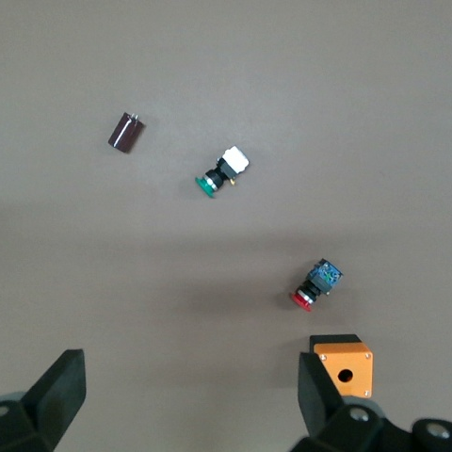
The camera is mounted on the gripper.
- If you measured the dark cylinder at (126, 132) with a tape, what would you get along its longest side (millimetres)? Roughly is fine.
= 54
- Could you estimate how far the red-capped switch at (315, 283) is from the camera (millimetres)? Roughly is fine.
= 542
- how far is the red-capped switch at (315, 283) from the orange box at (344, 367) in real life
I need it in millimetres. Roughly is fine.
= 126
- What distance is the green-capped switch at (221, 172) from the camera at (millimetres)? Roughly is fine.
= 527
